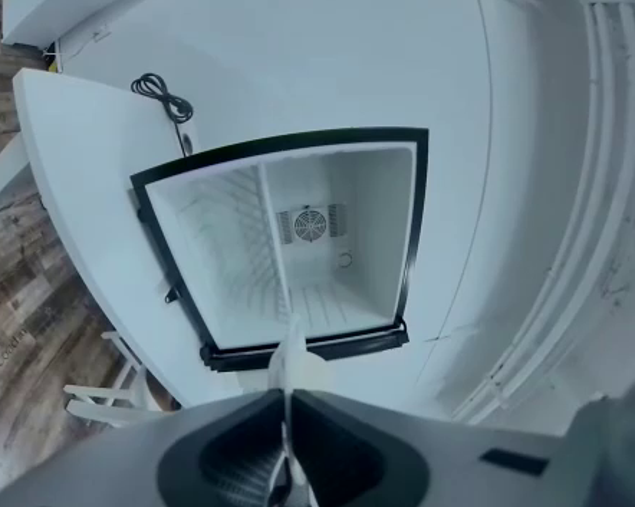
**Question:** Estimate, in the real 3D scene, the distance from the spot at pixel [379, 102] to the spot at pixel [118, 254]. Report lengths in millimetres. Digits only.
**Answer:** 876

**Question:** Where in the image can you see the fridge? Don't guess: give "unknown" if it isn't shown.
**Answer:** [292, 240]

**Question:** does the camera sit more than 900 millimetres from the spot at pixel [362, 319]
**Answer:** No.

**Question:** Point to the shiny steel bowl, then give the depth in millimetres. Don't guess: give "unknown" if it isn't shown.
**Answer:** unknown

